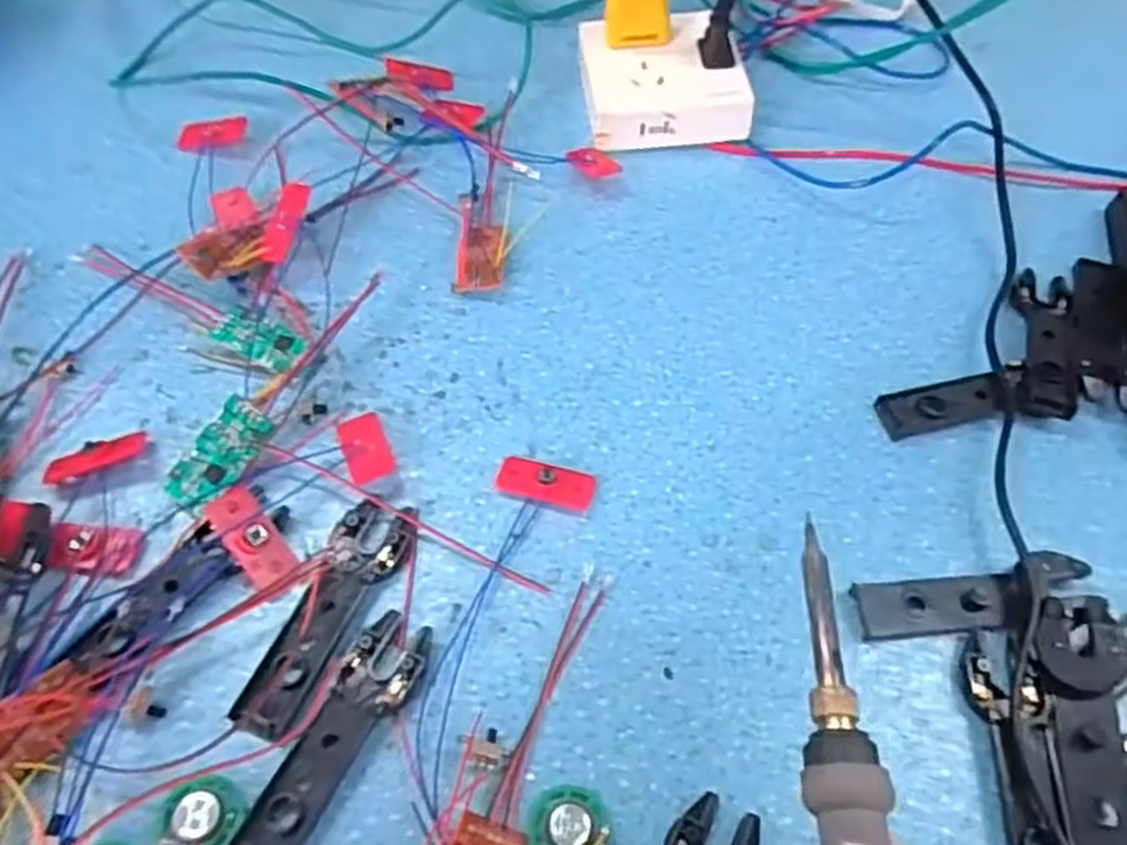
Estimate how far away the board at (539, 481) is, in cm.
33.5
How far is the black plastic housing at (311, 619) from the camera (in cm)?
29.9
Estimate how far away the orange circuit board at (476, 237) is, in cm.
40.7
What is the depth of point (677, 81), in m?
0.453
